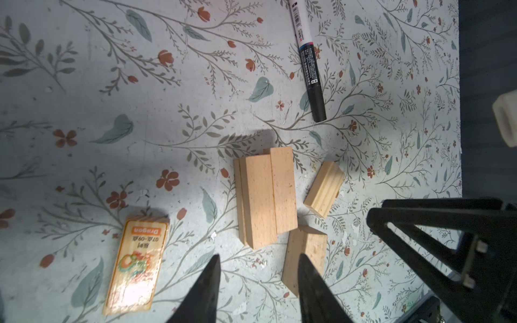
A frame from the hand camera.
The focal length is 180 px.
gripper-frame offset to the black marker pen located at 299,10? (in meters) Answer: The fingertips will meet the black marker pen located at 299,10 after a gripper-frame move of 0.046 meters right, 0.136 meters up and 0.182 meters forward.
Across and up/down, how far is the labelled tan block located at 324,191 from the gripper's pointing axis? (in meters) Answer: It's 0.079 meters right and 0.038 meters down in the gripper's frame.
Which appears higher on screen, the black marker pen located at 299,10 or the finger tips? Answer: The black marker pen located at 299,10 is higher in the picture.
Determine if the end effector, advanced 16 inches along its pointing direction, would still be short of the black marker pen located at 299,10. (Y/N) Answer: N
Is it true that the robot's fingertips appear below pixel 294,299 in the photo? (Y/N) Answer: N.
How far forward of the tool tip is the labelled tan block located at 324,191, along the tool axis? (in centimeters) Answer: 11.5 centimeters ahead.
